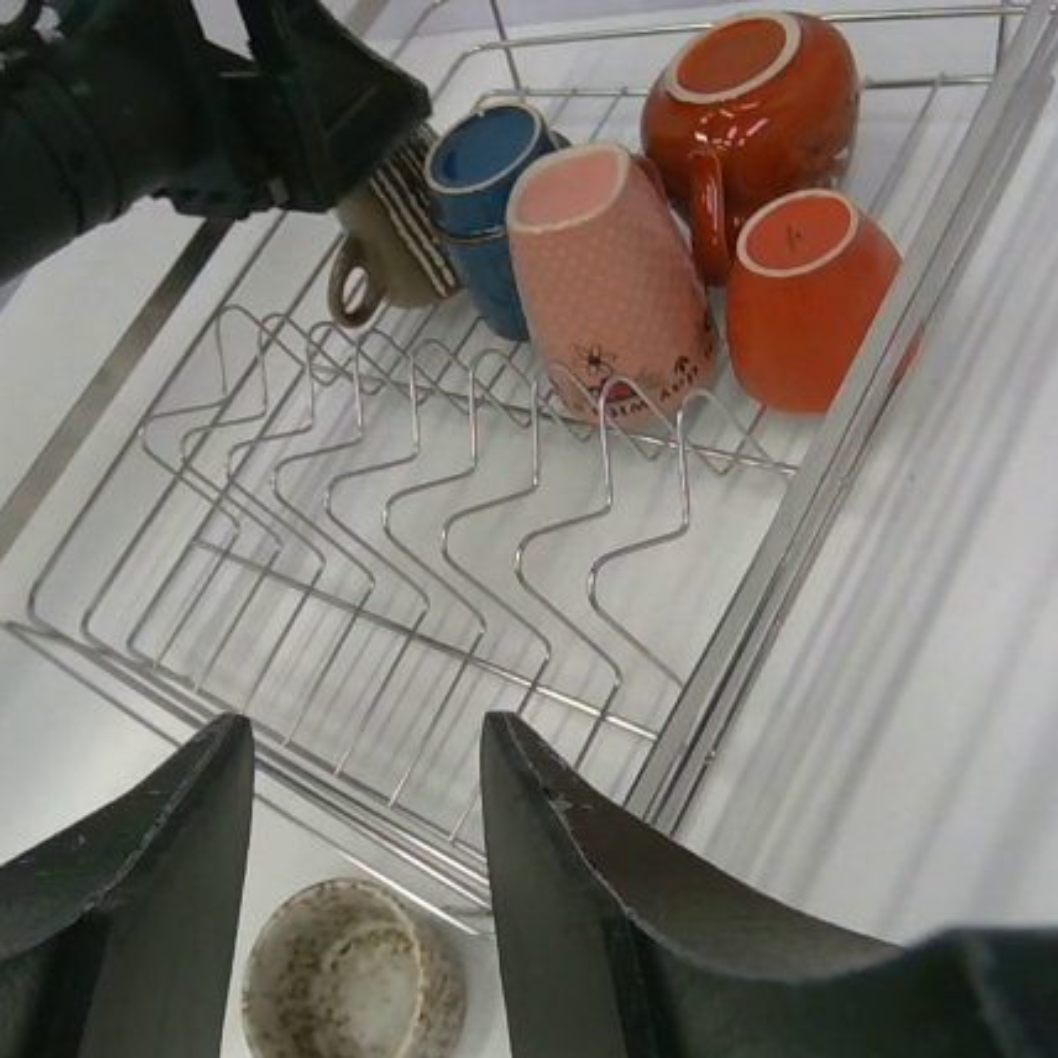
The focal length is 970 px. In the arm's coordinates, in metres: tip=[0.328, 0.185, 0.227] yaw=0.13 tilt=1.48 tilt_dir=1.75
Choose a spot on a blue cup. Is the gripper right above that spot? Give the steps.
Blue cup: at (480, 159)
Where the gripper would land: (677, 995)
Gap right in the image ~ 0.000 m
Gap up in the image ~ 0.290 m
Image right, in the arm's axes = (cos(yaw), sin(yaw)) = (cos(0.13), sin(0.13)) = (0.992, 0.130)
Image up, in the arm's axes = (-sin(yaw), cos(yaw)) = (-0.130, 0.992)
Move = gap right * image right + gap up * image up = 0.000 * (0.992, 0.130) + 0.290 * (-0.130, 0.992) = (-0.038, 0.288) m
New position = tip + move = (0.328, 0.185) + (-0.038, 0.288) = (0.290, 0.473) m
Length of the move = sqrt((-0.038)**2 + 0.288**2) = 0.290 m
Lined up (within 0.02 m)? 0.290 >= 0.02, so no
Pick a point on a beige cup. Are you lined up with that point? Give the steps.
Beige cup: at (394, 248)
Where the gripper would land: (677, 995)
Gap right in the image ~ -0.060 m
Gap up in the image ~ 0.321 m
Image right, in the arm's axes = (cos(yaw), sin(yaw)) = (cos(0.13), sin(0.13)) = (0.992, 0.130)
Image up, in the arm's axes = (-sin(yaw), cos(yaw)) = (-0.130, 0.992)
Move = gap right * image right + gap up * image up = -0.060 * (0.992, 0.130) + 0.321 * (-0.130, 0.992) = (-0.101, 0.311) m
New position = tip + move = (0.328, 0.185) + (-0.101, 0.311) = (0.227, 0.496) m
Length of the move = sqrt((-0.101)**2 + 0.311**2) = 0.327 m
Lined up (within 0.02 m)? 0.327 >= 0.02, so no
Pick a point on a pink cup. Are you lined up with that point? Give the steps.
Pink cup: at (606, 278)
Where the gripper would land: (677, 995)
Gap right in the image ~ 0.035 m (as if seen from straight overhead; perspective puts the point's pixel left of the landing spot)
Gap up in the image ~ 0.213 m
Image right, in the arm's axes = (cos(yaw), sin(yaw)) = (cos(0.13), sin(0.13)) = (0.992, 0.130)
Image up, in the arm's axes = (-sin(yaw), cos(yaw)) = (-0.130, 0.992)
Move = gap right * image right + gap up * image up = 0.035 * (0.992, 0.130) + 0.213 * (-0.130, 0.992) = (0.007, 0.216) m
New position = tip + move = (0.328, 0.185) + (0.007, 0.216) = (0.335, 0.401) m
Length of the move = sqrt(0.007**2 + 0.216**2) = 0.216 m
Lined up (within 0.02 m)? 0.216 >= 0.02, so no
